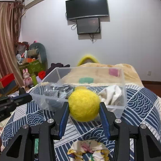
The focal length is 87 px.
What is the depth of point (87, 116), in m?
0.110
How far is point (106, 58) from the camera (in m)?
1.513
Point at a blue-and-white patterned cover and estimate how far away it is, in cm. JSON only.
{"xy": [141, 102], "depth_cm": 20.5}
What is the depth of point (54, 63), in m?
1.776
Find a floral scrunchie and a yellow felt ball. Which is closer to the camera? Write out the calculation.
Floral scrunchie: pixel (90, 154), depth ≈ 13.9 cm
Yellow felt ball: pixel (84, 105), depth ≈ 11.0 cm
Depths: 11.0 < 13.9
Closer: yellow felt ball
